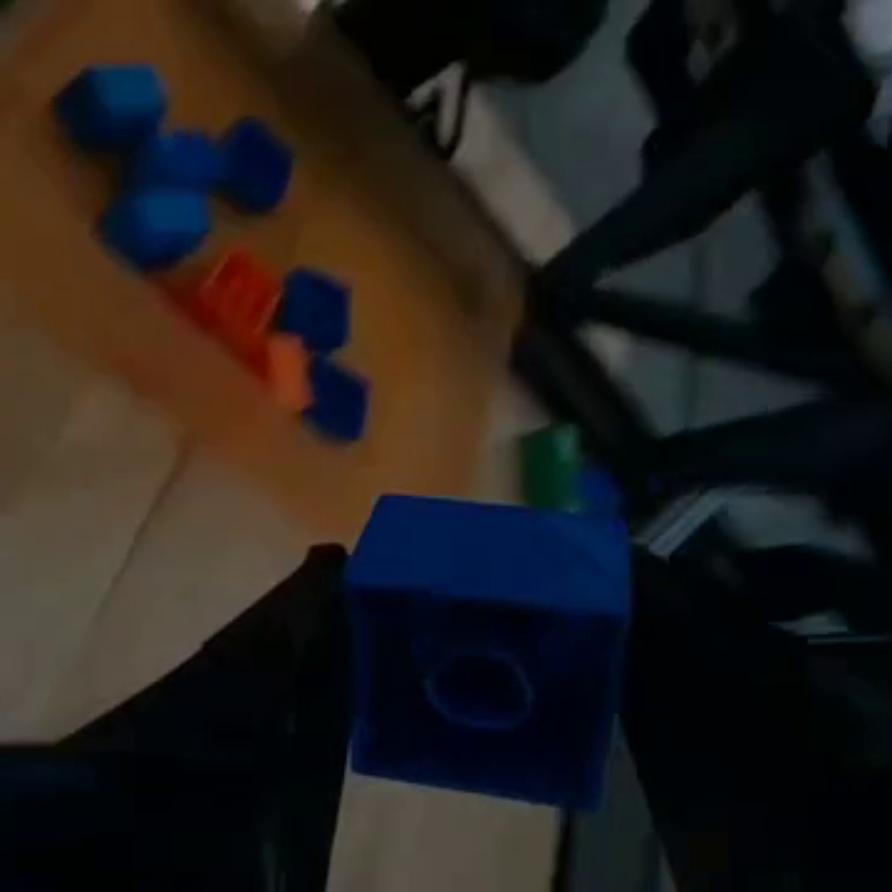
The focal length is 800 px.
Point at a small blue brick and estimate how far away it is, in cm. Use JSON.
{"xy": [484, 650], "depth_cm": 8.8}
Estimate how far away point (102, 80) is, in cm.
30.9
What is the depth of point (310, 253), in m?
0.42
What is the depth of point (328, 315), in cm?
39.3
